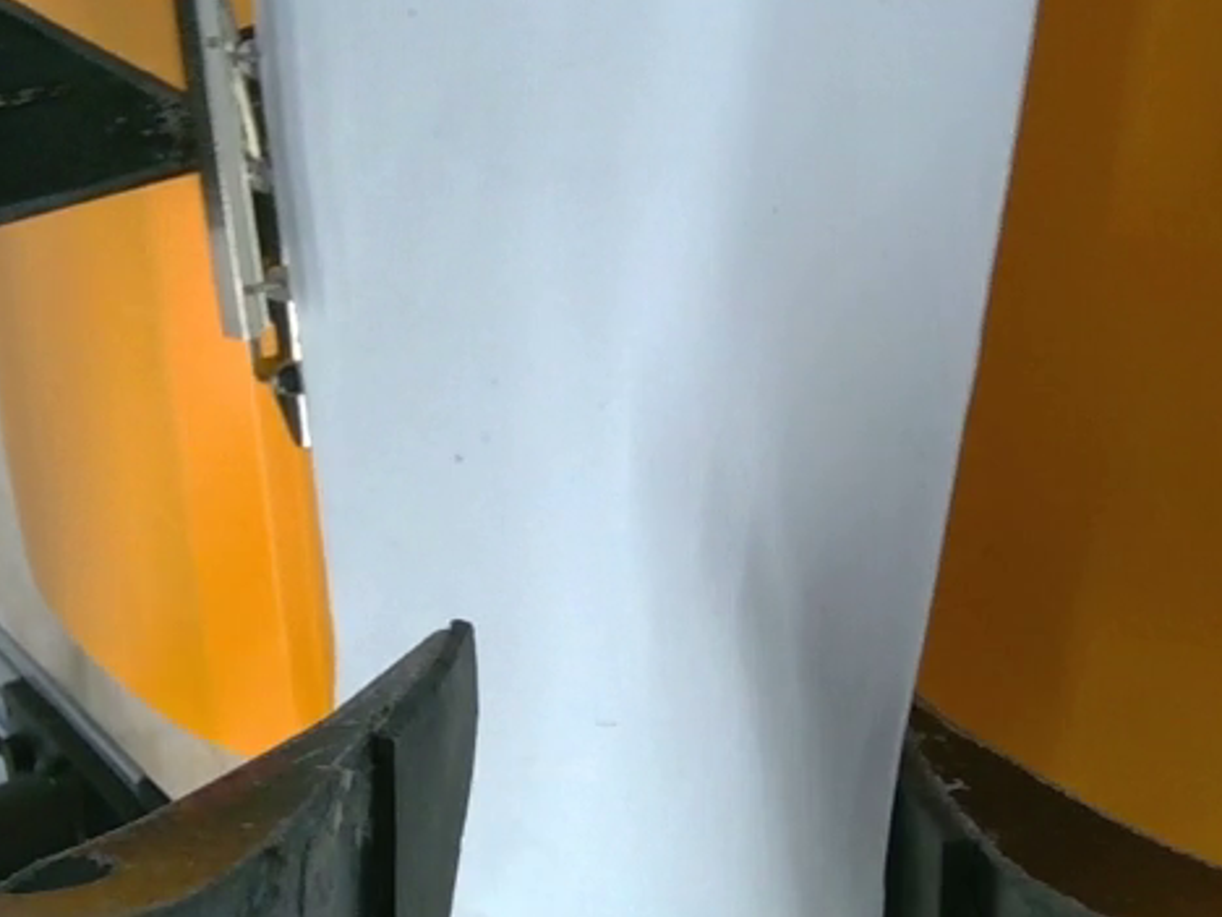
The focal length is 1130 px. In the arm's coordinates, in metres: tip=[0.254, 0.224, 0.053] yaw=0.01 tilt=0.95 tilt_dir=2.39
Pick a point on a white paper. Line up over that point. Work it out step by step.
White paper: at (648, 77)
Spot straight below the gripper: (773, 601)
Gap right in the image ≈ -0.027 m
Gap up in the image ≈ 0.075 m
Image right, in the arm's axes = (cos(yaw), sin(yaw)) = (cos(0.01), sin(0.01)) = (1.000, 0.010)
Image up, in the arm's axes = (-sin(yaw), cos(yaw)) = (-0.010, 1.000)
Move = gap right × image right + gap up × image up = -0.027 × (1.000, 0.010) + 0.075 × (-0.010, 1.000) = (-0.028, 0.075) m
Target = tip + move = (0.254, 0.224) + (-0.028, 0.075) = (0.226, 0.299) m
Distance to move = √((-0.028)² + 0.075²) = 0.080 m
Lined up already (within 0.02 m)? 0.080 ≥ 0.02, so no
